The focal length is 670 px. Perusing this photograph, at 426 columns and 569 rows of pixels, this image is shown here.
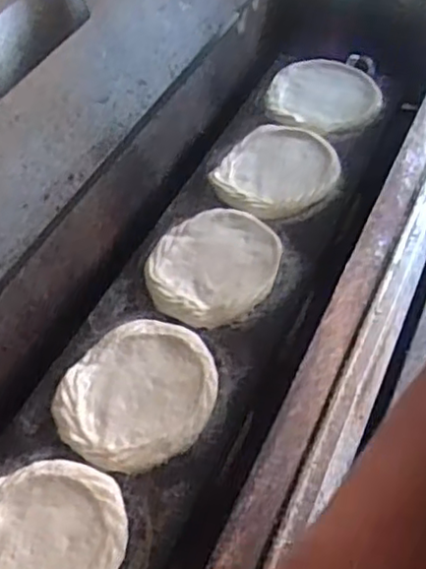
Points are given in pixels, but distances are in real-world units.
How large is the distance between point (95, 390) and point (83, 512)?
11.1cm

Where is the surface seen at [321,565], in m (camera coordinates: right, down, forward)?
(0.051, 0.132, 0.322)

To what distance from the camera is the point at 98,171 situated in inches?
27.51

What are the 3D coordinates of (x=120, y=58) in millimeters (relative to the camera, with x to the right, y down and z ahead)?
(-96, -236, 693)

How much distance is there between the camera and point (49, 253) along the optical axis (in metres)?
0.685

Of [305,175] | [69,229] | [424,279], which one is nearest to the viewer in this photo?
[69,229]

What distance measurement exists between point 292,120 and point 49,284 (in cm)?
36.6

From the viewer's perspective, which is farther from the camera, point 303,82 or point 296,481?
point 303,82

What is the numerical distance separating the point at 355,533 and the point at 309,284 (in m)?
0.375

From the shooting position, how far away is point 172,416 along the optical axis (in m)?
0.594

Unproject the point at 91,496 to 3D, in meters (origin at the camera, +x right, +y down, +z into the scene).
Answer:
(-0.098, 0.170, 0.555)

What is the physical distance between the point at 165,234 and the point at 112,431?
23.0 cm

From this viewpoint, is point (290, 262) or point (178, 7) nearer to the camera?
point (290, 262)

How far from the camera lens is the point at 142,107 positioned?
73.8cm

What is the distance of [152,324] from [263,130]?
0.303 meters

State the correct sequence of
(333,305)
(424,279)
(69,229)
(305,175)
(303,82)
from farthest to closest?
(424,279), (303,82), (305,175), (69,229), (333,305)

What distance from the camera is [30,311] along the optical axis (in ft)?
2.202

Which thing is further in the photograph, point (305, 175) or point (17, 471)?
point (305, 175)

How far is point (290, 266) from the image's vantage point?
0.694 meters

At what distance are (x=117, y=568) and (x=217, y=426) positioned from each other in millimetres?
137

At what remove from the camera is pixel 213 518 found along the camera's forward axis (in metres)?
0.547

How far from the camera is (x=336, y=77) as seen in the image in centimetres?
87.7

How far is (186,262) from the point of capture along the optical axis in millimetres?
706
